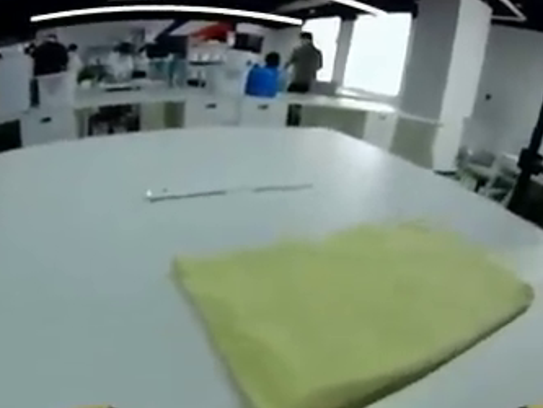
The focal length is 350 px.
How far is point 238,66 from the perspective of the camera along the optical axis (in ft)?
8.150

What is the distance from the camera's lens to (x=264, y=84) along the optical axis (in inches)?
105.42

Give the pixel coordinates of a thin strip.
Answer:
(224, 190)

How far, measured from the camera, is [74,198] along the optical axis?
1.695ft

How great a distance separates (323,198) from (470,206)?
0.340m

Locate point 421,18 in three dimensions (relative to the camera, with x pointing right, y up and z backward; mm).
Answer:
(1912, 2658, -3985)

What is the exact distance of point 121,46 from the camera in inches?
201.01

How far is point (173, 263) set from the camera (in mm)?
355

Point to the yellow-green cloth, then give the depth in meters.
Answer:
[353,317], 0.291 meters

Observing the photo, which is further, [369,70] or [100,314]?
[369,70]

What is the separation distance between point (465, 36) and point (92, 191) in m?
4.660

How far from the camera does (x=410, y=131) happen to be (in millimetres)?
4069

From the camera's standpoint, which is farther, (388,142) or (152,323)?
(388,142)

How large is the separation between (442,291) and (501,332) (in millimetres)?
83

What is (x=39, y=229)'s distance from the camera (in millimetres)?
411

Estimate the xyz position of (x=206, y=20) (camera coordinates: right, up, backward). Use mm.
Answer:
(-1379, 3704, -6189)

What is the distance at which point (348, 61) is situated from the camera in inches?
239.61

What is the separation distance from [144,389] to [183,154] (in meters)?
0.642

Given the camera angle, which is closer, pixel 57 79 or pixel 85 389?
pixel 85 389
